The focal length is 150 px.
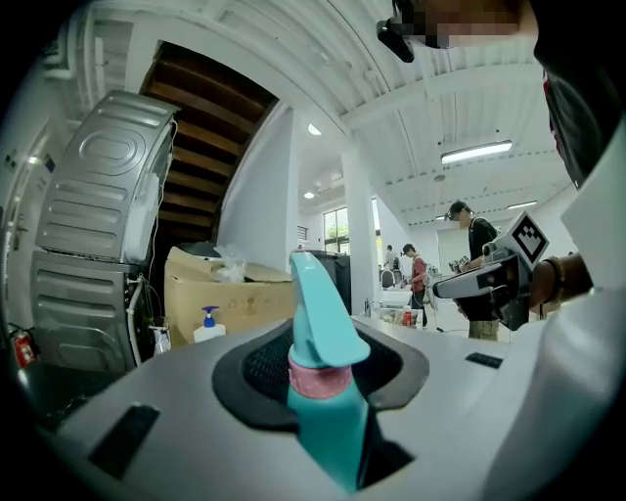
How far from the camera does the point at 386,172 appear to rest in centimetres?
251.9

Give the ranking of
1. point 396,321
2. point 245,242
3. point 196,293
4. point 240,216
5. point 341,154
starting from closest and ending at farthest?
point 196,293 → point 396,321 → point 245,242 → point 240,216 → point 341,154

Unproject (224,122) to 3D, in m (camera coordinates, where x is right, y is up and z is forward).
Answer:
(-0.870, 1.223, 1.047)

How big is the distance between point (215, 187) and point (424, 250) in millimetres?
6483

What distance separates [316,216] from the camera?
6.364m

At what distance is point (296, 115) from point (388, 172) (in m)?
2.133

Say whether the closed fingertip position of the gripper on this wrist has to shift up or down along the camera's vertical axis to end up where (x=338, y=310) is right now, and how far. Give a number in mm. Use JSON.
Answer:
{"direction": "up", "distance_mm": 20}

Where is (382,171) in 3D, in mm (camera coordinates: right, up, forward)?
(1329, 1469, 2503)

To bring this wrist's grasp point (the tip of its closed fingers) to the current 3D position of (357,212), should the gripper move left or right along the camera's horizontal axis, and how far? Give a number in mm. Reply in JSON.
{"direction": "right", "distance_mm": 465}

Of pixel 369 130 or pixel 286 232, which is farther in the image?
pixel 369 130

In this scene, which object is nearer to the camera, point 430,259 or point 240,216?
point 240,216

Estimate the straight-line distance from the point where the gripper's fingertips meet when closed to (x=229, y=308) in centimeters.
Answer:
43.1

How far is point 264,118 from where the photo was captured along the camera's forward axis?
1.180 meters

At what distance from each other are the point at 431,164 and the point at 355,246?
2.386 m

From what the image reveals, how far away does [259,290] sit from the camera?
48.9 cm

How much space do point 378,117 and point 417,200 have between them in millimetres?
3187

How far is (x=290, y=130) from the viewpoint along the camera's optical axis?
3.535 ft

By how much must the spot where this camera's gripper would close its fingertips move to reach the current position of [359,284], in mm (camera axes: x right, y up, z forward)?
(455, -315, 1326)

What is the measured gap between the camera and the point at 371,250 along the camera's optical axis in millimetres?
1404

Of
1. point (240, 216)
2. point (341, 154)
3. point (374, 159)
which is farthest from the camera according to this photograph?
point (374, 159)

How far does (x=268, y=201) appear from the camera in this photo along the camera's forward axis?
1.120 metres

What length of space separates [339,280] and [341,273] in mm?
93

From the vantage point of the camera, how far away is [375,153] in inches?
80.24

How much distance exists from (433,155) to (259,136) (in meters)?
2.729

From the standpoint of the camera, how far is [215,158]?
132.9cm

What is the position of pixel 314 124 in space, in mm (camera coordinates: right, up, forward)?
(8, 1313, 1302)

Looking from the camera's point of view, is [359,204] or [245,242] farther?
[359,204]
